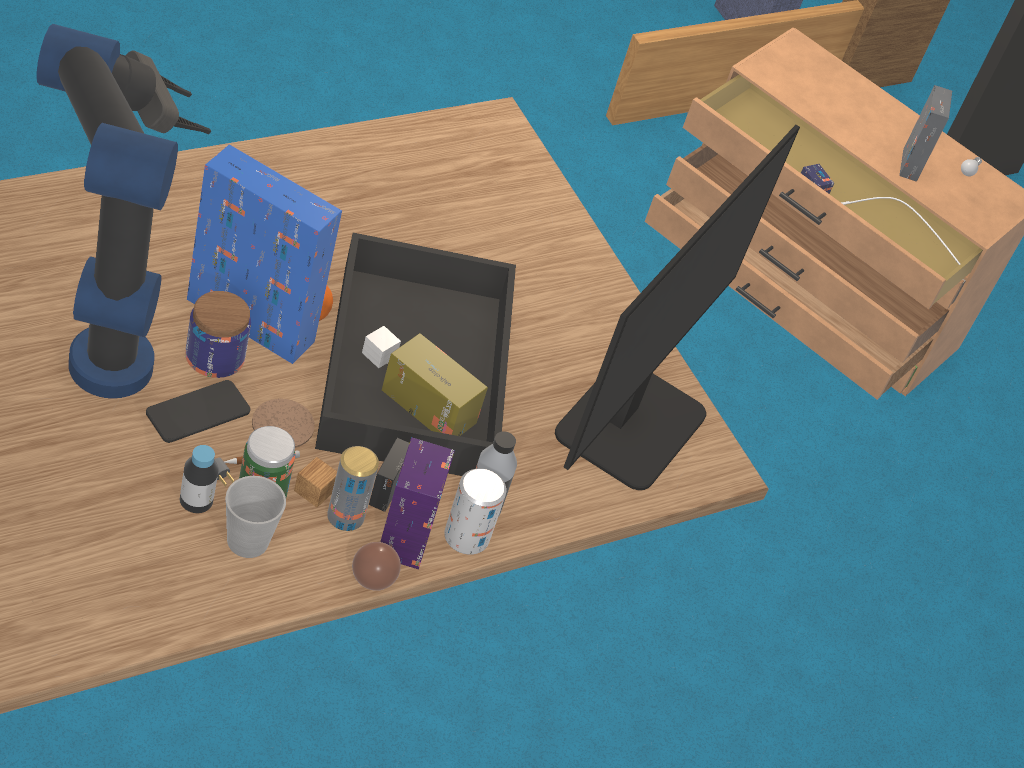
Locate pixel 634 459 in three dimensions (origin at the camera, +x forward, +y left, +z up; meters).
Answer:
(2.981, -0.184, -0.114)

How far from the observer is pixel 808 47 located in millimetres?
4315

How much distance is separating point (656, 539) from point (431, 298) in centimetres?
100.7

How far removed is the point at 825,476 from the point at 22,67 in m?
1.985

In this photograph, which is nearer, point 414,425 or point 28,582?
point 28,582

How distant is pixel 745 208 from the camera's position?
284.6 cm

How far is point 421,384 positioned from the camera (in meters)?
2.899

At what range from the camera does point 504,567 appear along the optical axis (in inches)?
111.33

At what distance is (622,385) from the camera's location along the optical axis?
277.4cm

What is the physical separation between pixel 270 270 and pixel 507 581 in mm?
1113

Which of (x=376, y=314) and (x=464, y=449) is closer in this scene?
(x=464, y=449)

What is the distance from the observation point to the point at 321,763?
343.7 cm

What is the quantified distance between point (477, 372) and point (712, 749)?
1.000 m

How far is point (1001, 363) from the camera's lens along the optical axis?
447.3 cm

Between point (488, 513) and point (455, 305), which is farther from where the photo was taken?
point (455, 305)

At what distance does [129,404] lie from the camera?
285.6 cm

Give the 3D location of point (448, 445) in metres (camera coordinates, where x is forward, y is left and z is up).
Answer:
(2.851, 0.091, -0.089)
